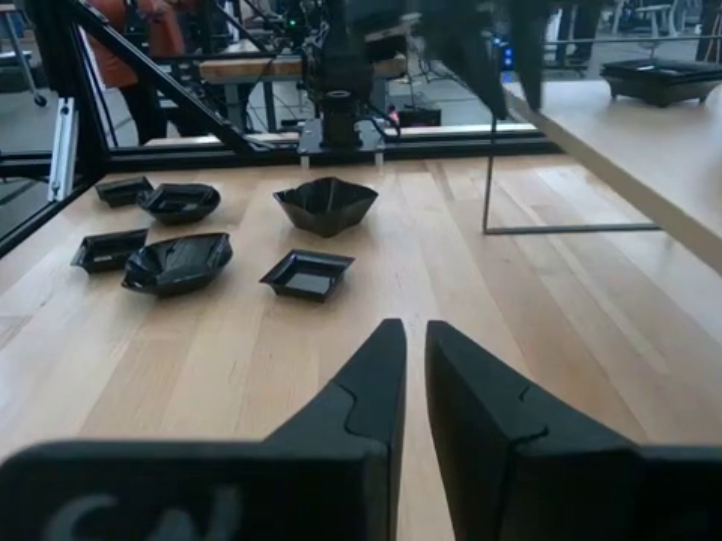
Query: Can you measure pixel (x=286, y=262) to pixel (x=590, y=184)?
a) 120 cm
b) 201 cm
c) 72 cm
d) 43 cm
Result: d) 43 cm
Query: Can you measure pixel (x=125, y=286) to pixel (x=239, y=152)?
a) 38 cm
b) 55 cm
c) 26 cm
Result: a) 38 cm
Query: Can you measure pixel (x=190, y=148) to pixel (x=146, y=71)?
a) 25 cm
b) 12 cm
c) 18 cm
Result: b) 12 cm
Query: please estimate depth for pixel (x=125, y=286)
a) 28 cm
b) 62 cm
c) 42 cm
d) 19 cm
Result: c) 42 cm
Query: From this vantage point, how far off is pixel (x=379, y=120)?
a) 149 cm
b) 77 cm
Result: b) 77 cm
